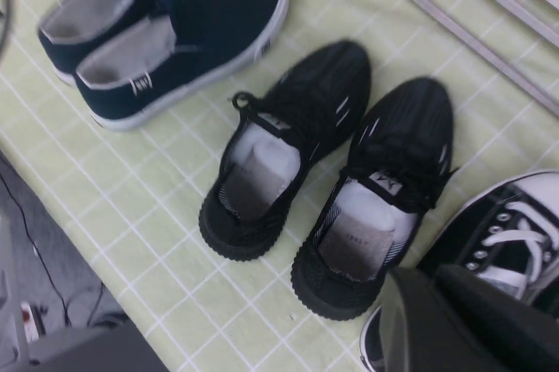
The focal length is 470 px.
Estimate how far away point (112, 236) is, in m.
0.502
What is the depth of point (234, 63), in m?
0.522
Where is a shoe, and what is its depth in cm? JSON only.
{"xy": [297, 123], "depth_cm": 42.9}
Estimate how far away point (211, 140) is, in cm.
52.7
